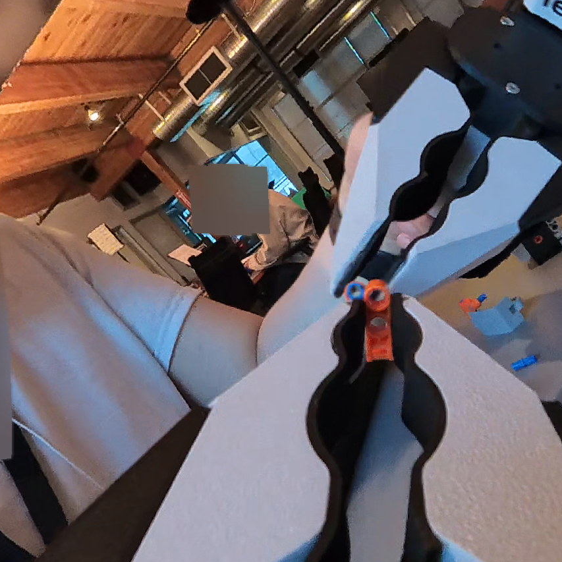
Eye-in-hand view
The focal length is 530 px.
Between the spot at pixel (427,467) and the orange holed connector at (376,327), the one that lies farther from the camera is the orange holed connector at (376,327).
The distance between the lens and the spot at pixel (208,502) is 7.7 centimeters.
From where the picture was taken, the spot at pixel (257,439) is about 8.8 centimeters away.
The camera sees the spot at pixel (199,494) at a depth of 7.8 centimeters.
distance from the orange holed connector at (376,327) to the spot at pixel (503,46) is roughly 14.8 centimeters
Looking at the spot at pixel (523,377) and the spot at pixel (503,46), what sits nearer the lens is the spot at pixel (503,46).
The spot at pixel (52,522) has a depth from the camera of 33.9 centimeters.
